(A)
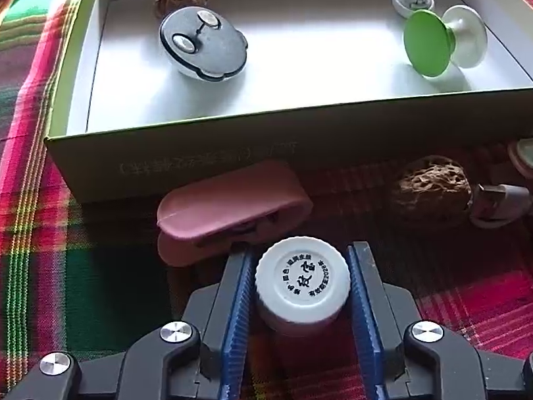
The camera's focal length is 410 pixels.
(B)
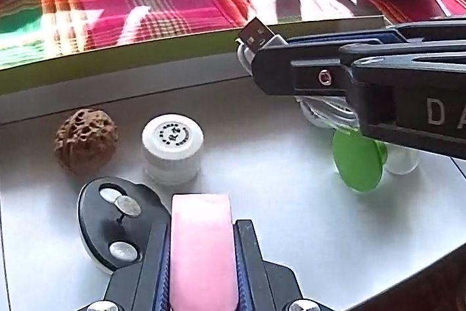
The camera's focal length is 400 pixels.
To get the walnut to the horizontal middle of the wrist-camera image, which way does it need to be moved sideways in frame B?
Right.
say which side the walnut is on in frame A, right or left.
Right.
